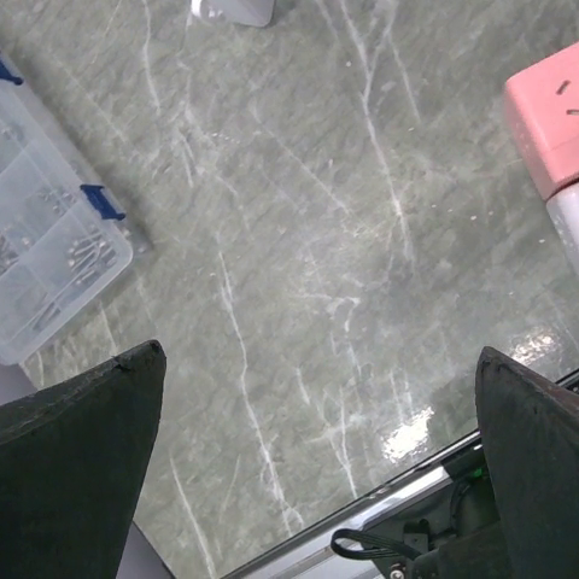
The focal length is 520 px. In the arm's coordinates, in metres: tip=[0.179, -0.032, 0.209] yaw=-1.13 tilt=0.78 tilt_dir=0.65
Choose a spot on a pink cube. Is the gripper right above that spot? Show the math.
Pink cube: pixel (567, 91)
Where the gripper would land: (394, 280)
Gap right in the image ≈ 0.089 m
Gap up in the image ≈ 0.102 m
Image right, in the arm's axes = (cos(yaw), sin(yaw)) = (cos(-1.13), sin(-1.13)) = (0.427, -0.904)
Image up, in the arm's axes = (-sin(yaw), cos(yaw)) = (0.904, 0.427)
Move = gap right × image right + gap up × image up = 0.089 × (0.427, -0.904) + 0.102 × (0.904, 0.427) = (0.130, -0.037) m
New position = tip + move = (0.179, -0.032) + (0.130, -0.037) = (0.309, -0.069) m
Distance to move = √(0.130² + (-0.037)²) = 0.135 m
Lined up (within 0.02 m)? 0.135 ≥ 0.02, so no
